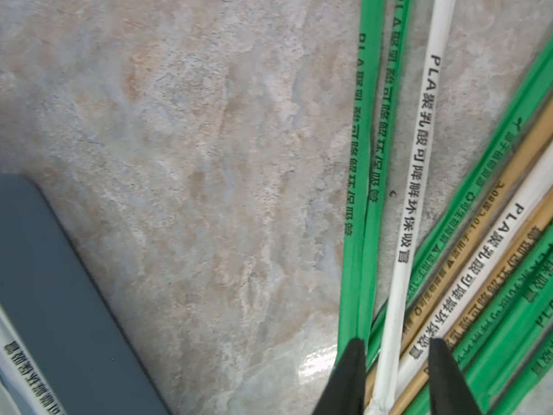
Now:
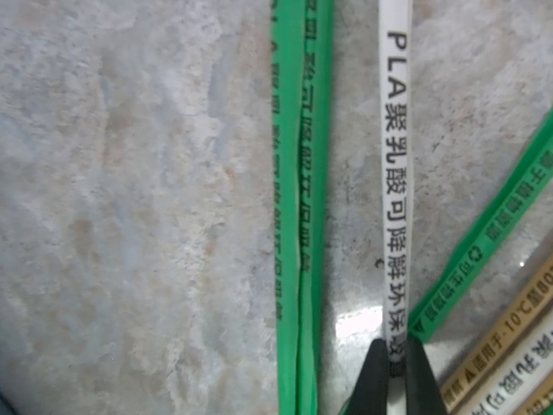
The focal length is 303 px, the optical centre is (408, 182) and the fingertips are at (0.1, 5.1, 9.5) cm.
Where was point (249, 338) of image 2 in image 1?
[303, 253]
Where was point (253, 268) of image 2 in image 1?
[310, 201]
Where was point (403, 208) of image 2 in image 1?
[424, 154]
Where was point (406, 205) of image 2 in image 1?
[426, 152]
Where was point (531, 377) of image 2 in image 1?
[488, 261]
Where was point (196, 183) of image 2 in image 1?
[278, 144]
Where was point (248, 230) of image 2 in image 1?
[309, 174]
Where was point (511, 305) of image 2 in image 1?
[474, 212]
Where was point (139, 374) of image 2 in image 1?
[220, 287]
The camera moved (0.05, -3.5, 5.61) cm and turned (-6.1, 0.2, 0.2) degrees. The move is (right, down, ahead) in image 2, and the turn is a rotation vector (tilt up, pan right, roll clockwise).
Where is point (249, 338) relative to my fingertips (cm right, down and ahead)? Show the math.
Same point in image 1: (303, 253)
Lens distortion: small
Corrected for the turn = (303, 253) rotated by (6.1, -0.2, -0.2) degrees = (304, 220)
Disparity in y = 220 - 338 = -118 px
Pixels from centre = 220 - 182 = 38 px
Depth = (focal length × move down - pixels from centre × move ahead) / disparity = (303 × (-3.5) - 38 × 5.61) / (-118) = (-1060.5 - 213.18) / (-118) = -1273.68 / (-118) = 10.8 cm
Right of the camera ≈ -5.7 cm
Down from the camera ≈ 5.2 cm
From the fingertips = (right, down, depth) - fingertips = (-5.7, 5.2, 10.8) - (0.1, 5.1, 9.5) = (-5.8, 0.1, 1.3) cm
Between the fingers? no
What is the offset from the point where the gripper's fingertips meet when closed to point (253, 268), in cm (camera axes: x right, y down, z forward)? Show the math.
Same point in image 1: (310, 201)
Lens distortion: small
Corrected for the turn = (310, 201) rotated by (6.1, -0.2, -0.2) degrees = (309, 169)
Disparity in y = 169 - 268 = -99 px
Pixels from centre = 169 - 182 = -13 px
Depth = (focal length × move down - pixels from centre × move ahead) / disparity = (303 × (-3.5) - (-13) × 5.61) / (-99) = (-1060.5 - (-72.93)) / (-99) = -987.57 / (-99) = 10.0 cm
Right of the camera = (x - centre x) × depth / focal length = (253 - 408) × 10.0 / 303 = -5.1 cm
Down from the camera = (y - centre y) × depth / focal length = (268 - 182) × 10.0 / 303 = 2.8 cm
From the fingertips = (right, down, depth) - fingertips = (-5.1, 2.8, 10.0) - (0.1, 5.1, 9.5) = (-5.2, -2.3, 0.5) cm
Between the fingers? no
